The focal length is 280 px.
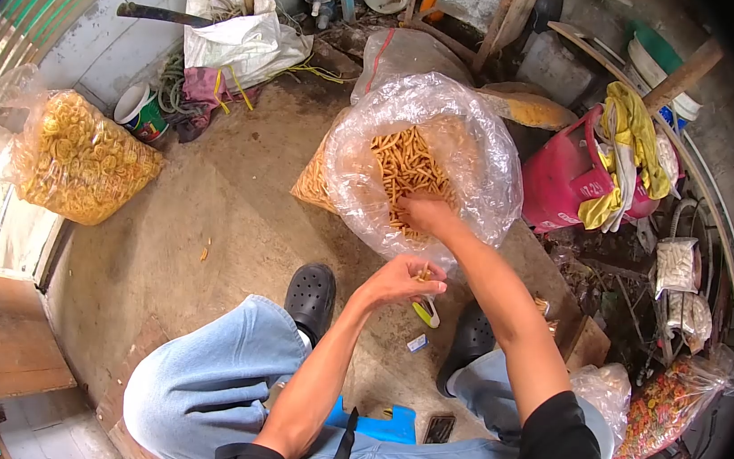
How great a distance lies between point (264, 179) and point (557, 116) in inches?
32.46

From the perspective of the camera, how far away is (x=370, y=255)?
28.20 inches

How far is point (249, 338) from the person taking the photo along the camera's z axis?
39.7cm

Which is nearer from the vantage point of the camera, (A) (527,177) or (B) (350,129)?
(B) (350,129)

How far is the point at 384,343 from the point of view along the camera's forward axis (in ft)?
2.202

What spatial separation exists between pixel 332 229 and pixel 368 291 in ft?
1.165

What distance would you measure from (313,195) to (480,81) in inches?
30.21

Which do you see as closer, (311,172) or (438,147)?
(438,147)

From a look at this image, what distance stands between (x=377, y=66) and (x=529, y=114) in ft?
1.401

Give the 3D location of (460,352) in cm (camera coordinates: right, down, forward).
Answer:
(24.0, 30.2, 60.9)

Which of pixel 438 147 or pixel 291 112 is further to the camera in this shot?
pixel 291 112

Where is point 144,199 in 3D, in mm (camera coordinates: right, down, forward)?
(-800, -122, 756)

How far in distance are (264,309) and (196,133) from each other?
69.1cm

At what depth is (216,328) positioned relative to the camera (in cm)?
35.0

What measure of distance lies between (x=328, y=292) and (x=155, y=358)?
0.440 metres

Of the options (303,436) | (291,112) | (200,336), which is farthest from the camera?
(291,112)

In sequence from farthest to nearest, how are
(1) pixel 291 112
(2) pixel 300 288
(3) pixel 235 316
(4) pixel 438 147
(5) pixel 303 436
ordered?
(1) pixel 291 112 > (2) pixel 300 288 > (4) pixel 438 147 > (3) pixel 235 316 > (5) pixel 303 436

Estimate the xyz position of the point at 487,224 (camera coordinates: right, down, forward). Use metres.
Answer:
(0.233, -0.012, 0.497)

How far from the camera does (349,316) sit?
0.382m

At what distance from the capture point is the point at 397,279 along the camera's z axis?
16.24 inches

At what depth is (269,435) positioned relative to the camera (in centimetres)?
25.7

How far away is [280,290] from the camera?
0.694m

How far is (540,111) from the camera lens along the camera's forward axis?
1.722 feet
